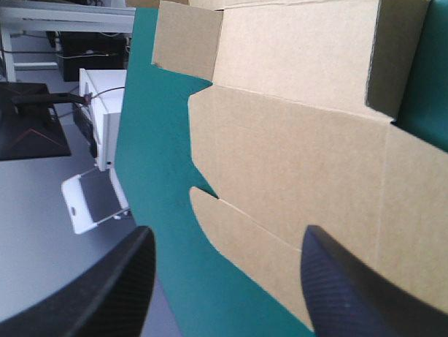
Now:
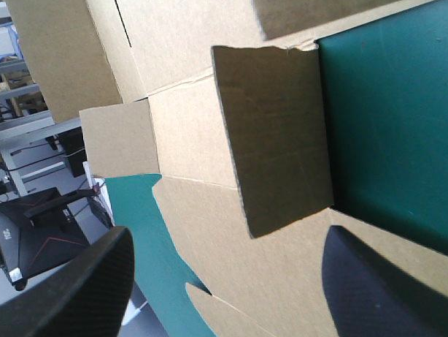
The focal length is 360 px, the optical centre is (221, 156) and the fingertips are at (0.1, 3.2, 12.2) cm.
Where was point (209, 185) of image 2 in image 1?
[268, 97]
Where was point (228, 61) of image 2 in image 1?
out of view
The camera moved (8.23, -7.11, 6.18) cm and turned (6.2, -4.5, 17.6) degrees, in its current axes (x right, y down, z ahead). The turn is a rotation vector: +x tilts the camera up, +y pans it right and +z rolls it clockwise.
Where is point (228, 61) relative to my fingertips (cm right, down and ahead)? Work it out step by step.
In image 1: out of view, so can't triangulate
Estimated depth: about 15.8 cm
Right of the camera = (x - centre x) * depth / focal length = (228 - 221) * 15.8 / 360 = 0.3 cm
Down from the camera = (y - centre y) * depth / focal length = (61 - 156) * 15.8 / 360 = -4.2 cm
From the fingertips = (right, down, depth) - fingertips = (0.3, -4.2, 15.8) - (0.1, 3.2, 12.2) = (0.2, -7.4, 3.6) cm
Between the fingers? no
